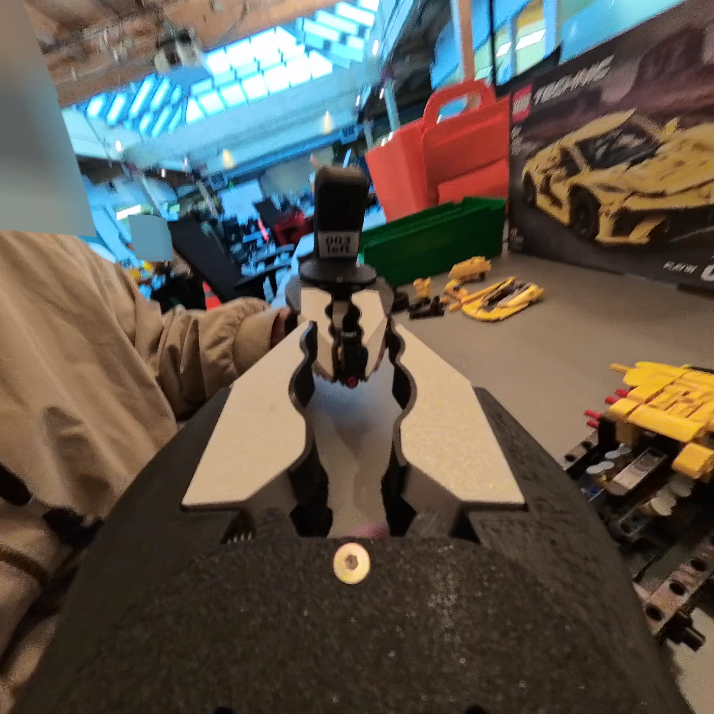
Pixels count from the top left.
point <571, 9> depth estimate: 383.2 centimetres
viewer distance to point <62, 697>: 3.9 centimetres
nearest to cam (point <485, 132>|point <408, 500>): point <408, 500>
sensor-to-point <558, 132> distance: 42.7 centimetres
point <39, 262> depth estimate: 29.8 centimetres
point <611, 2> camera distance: 340.2 centimetres
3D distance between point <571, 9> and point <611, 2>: 62.4 centimetres
